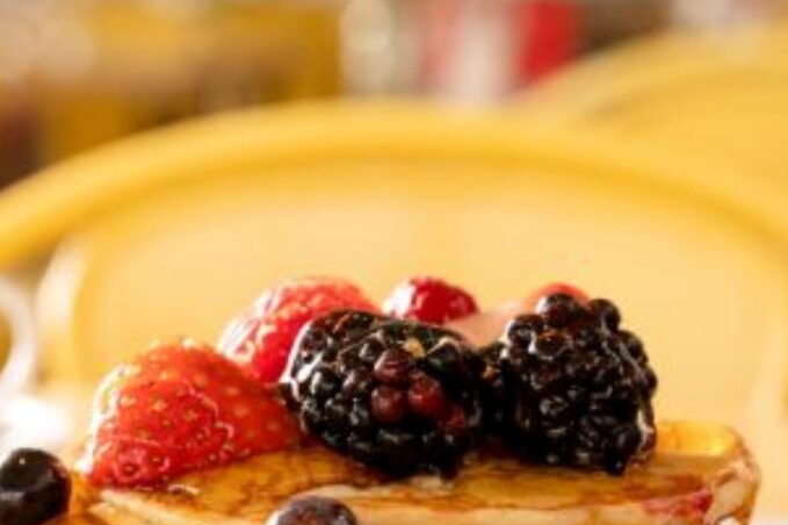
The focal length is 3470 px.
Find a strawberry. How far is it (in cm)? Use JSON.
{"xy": [179, 418], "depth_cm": 53.9}
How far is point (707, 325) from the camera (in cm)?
102.5
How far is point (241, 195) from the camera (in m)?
1.061
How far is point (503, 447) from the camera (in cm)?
54.5
